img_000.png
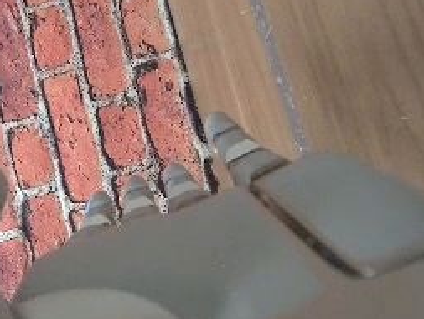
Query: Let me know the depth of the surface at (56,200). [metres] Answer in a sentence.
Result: The surface at (56,200) is at a depth of 0.509m.
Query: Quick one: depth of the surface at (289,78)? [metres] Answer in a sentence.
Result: The depth at the surface at (289,78) is 0.278m.
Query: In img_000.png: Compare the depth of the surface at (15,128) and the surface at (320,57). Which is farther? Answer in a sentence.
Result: Of the surface at (15,128) and the surface at (320,57), the one with the larger depth is the surface at (15,128).
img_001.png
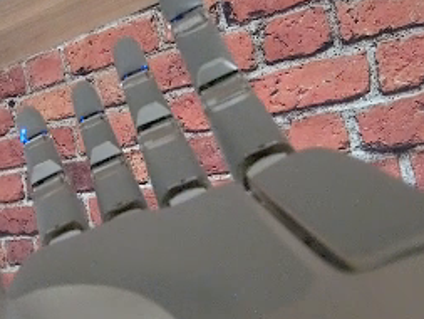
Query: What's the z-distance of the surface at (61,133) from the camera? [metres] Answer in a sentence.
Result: The surface at (61,133) appears at a camera distance of 0.691m.
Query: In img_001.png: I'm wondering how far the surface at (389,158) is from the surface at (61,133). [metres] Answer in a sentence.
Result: The segment joining the surface at (61,133) and the surface at (389,158) has a length of 0.519m.
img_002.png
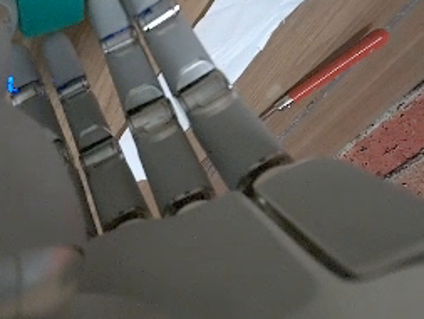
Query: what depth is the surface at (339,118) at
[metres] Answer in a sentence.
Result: The camera is separated from the surface at (339,118) by 0.573m.
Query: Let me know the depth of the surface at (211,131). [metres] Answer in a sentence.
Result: The surface at (211,131) sits 0.105m from the camera.
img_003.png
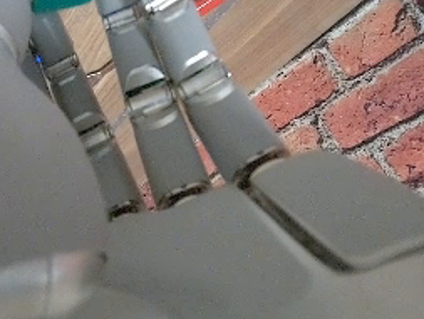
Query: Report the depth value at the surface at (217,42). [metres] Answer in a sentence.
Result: Relative to the camera, the surface at (217,42) sits at a depth of 0.397m.
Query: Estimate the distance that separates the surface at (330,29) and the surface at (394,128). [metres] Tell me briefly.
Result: Straight-line distance, the surface at (330,29) to the surface at (394,128): 0.137m.
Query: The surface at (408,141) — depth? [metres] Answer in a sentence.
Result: The surface at (408,141) is at a depth of 0.553m.
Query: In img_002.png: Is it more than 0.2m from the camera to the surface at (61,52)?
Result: no
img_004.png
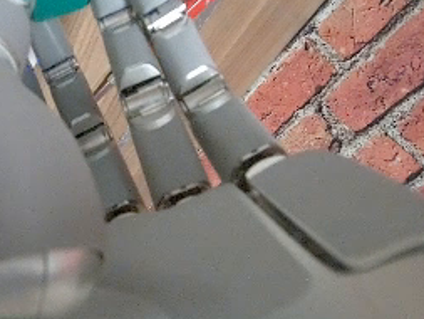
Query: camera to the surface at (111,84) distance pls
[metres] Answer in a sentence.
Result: The camera sees the surface at (111,84) at a depth of 0.278m.
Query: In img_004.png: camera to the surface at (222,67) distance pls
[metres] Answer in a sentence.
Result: Relative to the camera, the surface at (222,67) sits at a depth of 0.449m.
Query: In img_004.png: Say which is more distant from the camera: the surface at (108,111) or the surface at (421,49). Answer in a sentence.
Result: Between the surface at (108,111) and the surface at (421,49), the object deeper in the scene is the surface at (421,49).
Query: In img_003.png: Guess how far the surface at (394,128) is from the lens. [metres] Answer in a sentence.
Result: The estimated depth of the surface at (394,128) from the camera is 0.557m.
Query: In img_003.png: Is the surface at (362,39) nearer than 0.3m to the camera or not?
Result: no
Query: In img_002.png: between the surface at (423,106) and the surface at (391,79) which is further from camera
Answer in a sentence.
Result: Given the surface at (423,106) and the surface at (391,79), the farther one from the lens is the surface at (423,106).
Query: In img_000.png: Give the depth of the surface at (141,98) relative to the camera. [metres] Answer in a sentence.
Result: The surface at (141,98) is at a depth of 0.534m.
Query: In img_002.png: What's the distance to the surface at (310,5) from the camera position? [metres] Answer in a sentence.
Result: Relative to the camera, the surface at (310,5) sits at a depth of 0.299m.
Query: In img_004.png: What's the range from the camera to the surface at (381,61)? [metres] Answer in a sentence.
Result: The depth at the surface at (381,61) is 0.525m.
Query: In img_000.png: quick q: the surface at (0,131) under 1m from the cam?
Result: yes
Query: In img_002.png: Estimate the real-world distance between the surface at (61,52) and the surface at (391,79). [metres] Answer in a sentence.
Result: The direct distance between the surface at (61,52) and the surface at (391,79) works out to 0.512m.
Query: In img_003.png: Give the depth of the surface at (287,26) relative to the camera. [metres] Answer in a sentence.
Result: The surface at (287,26) lies at roughly 0.474m from the camera.
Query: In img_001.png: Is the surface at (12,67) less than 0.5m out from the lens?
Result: no
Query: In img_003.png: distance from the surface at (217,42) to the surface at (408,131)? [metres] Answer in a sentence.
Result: The estimated distance from the surface at (408,131) to the surface at (217,42) is 0.275m.
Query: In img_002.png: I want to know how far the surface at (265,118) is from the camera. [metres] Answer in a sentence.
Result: The distance from the camera to the surface at (265,118) comes out to 0.407m.
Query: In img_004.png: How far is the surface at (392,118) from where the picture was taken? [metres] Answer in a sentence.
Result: In camera coordinates, the surface at (392,118) has a depth of 0.536m.
